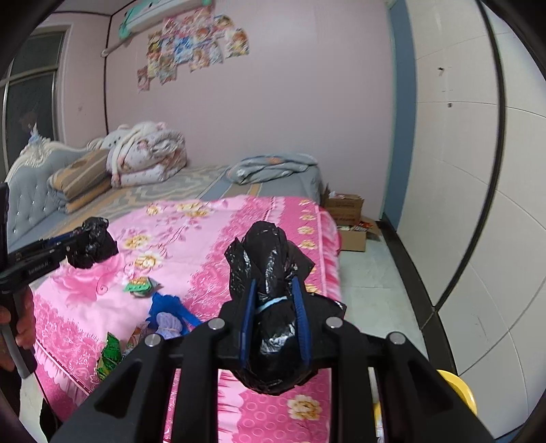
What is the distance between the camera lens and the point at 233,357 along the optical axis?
61mm

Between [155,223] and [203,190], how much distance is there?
52.2 cm

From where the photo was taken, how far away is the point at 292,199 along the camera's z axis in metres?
0.923

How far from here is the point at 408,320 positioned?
0.928 metres

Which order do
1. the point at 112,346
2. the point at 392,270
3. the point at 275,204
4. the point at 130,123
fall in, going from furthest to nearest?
the point at 130,123 > the point at 392,270 > the point at 275,204 > the point at 112,346

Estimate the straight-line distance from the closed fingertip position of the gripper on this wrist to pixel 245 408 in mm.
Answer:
239

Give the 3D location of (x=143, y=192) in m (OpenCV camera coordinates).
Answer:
(-0.939, -0.288, 1.286)

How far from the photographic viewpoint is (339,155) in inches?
61.50

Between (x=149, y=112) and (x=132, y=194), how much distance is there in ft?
3.253

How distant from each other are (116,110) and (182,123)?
1.024 metres

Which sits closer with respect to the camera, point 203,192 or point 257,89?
point 203,192

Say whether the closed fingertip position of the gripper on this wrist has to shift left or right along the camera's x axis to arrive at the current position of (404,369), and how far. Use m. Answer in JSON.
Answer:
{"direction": "right", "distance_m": 0.040}

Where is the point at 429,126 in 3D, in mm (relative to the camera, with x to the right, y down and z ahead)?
(869, -590, 819)

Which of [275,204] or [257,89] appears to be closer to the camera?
[275,204]

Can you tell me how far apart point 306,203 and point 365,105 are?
112.6cm

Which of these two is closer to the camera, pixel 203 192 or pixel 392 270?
pixel 203 192

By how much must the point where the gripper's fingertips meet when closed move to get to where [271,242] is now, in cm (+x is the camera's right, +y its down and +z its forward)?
(-0.3, -3.0, 0.7)

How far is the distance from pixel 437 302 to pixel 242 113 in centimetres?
186.6

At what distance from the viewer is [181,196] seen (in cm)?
113.0

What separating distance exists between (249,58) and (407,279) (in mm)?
2002

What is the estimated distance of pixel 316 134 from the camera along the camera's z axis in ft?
4.968

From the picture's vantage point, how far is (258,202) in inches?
35.20

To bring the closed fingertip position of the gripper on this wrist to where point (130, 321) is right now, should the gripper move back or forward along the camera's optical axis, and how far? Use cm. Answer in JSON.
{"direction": "forward", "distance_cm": 21.7}

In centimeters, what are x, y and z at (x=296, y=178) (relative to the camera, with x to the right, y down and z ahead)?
(14.2, -33.4, 127.4)

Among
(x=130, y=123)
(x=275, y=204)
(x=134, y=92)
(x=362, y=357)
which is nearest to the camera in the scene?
(x=362, y=357)

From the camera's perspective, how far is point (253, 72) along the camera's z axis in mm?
1315

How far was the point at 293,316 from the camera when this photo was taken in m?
0.098
